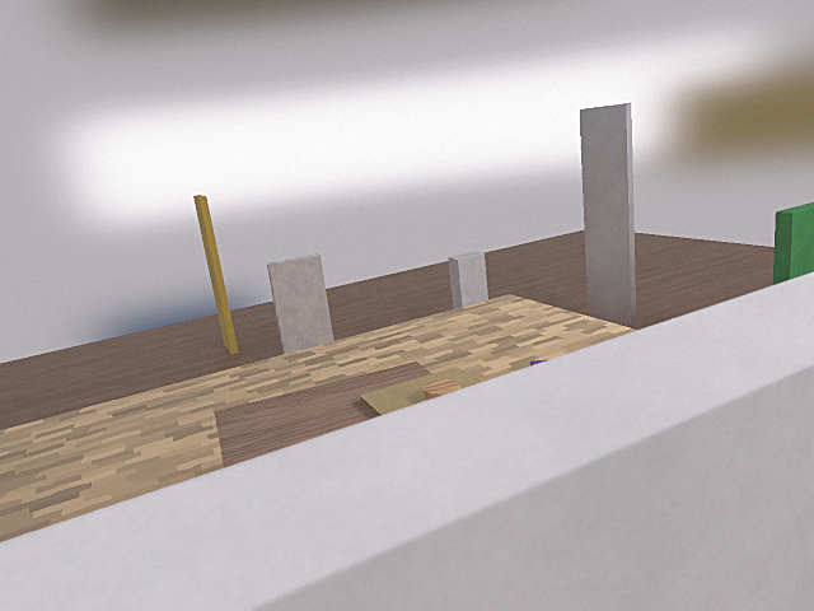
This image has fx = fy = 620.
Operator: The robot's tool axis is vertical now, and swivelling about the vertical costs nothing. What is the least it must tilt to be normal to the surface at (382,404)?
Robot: 1 deg
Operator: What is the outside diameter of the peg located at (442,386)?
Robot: 5.2 cm
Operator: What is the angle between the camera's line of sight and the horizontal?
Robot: 15 deg
